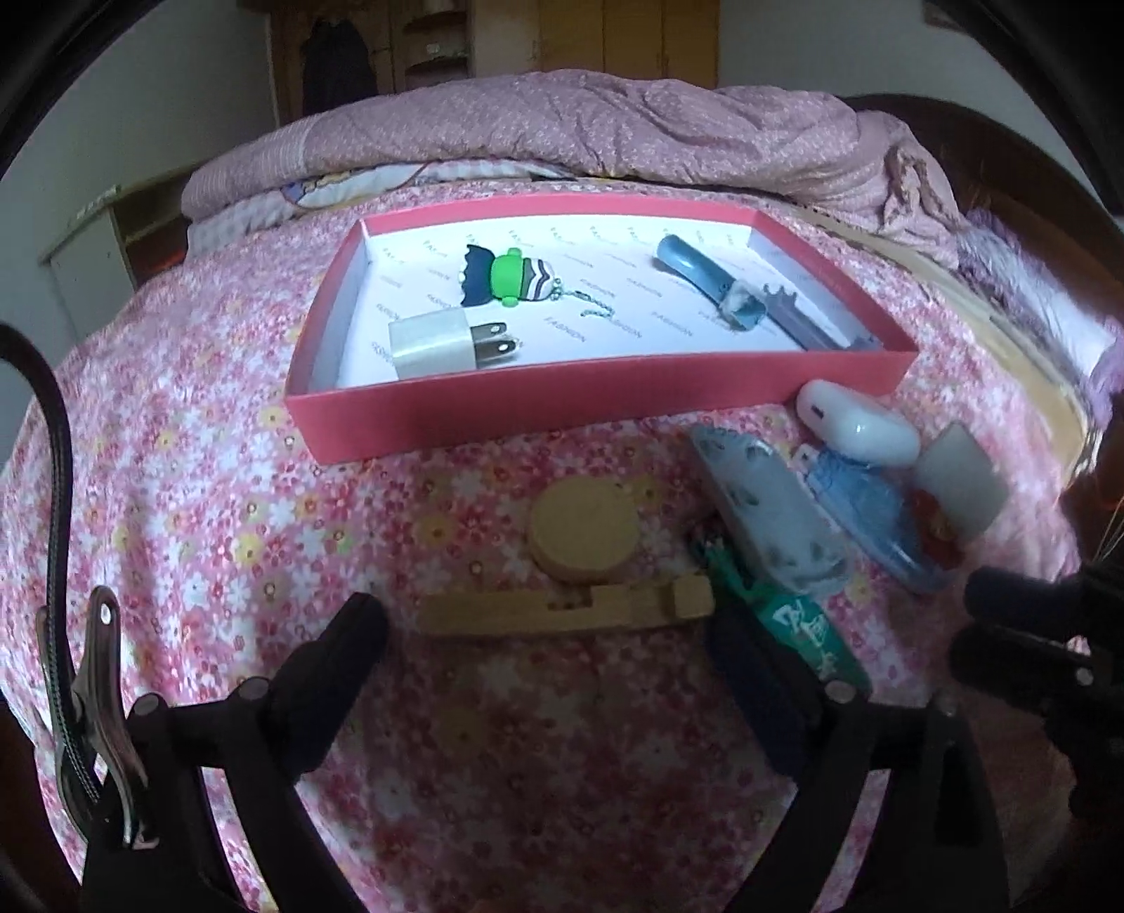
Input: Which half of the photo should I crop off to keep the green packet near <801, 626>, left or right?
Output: left
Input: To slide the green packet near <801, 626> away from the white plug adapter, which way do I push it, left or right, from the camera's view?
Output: right
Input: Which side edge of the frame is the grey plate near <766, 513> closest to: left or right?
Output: right
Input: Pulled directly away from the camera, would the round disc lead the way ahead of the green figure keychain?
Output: no
